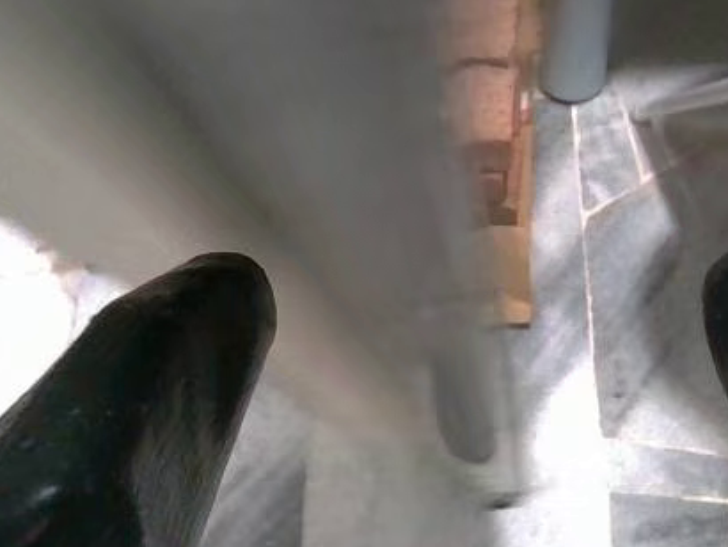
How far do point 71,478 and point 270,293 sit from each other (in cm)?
5.0

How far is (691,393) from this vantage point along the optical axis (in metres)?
0.70

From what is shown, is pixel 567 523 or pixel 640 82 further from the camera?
pixel 640 82

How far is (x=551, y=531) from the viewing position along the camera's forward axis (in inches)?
26.64

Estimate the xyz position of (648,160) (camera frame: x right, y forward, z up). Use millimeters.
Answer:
(337, 814, 133)

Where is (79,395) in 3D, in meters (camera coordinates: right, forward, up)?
(-0.025, 0.067, -0.011)

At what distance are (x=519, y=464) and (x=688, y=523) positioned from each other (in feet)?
0.55

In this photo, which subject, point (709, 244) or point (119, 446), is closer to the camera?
point (119, 446)

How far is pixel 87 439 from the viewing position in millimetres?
63

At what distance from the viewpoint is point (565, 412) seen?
0.72m

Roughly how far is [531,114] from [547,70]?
0.185 ft

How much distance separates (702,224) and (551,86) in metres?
0.25

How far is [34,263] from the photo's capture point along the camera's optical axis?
94.9 cm

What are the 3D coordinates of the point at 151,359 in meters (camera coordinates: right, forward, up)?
(-0.020, 0.072, -0.008)

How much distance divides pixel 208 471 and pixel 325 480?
68.7cm

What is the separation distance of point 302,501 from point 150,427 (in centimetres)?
71.1

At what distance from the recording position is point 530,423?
0.72 m

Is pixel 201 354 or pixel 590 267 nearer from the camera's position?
pixel 201 354

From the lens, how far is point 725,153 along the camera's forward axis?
31.42 inches

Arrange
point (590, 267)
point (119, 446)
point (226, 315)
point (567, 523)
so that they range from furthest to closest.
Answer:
1. point (590, 267)
2. point (567, 523)
3. point (226, 315)
4. point (119, 446)

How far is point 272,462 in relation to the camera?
76.8 centimetres

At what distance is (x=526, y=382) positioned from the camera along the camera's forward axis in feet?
2.43

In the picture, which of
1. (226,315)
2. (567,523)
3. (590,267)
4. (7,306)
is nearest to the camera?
(226,315)
